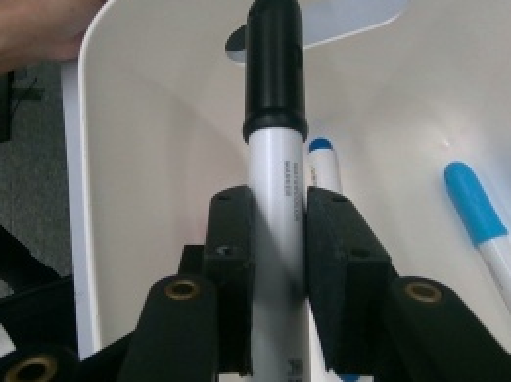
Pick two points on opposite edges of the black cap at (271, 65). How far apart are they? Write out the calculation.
Real span ≈ 1.6 cm
Opposite edges: (247, 65), (302, 65)
Apparent span = 302 − 247 = 55 px
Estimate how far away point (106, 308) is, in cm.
11.1
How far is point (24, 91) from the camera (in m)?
1.264
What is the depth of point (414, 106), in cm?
24.7
